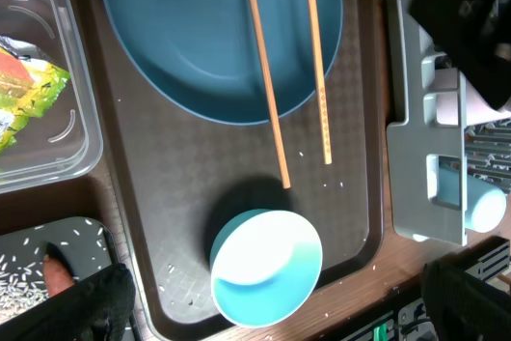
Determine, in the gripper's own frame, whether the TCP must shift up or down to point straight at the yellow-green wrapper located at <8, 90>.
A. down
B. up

B

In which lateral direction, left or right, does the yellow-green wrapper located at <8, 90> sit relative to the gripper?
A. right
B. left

B

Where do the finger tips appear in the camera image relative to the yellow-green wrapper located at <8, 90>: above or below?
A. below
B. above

A

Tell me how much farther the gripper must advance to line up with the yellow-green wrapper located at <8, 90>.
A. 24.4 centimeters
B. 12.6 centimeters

B

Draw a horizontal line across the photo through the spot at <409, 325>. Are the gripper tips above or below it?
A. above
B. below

A

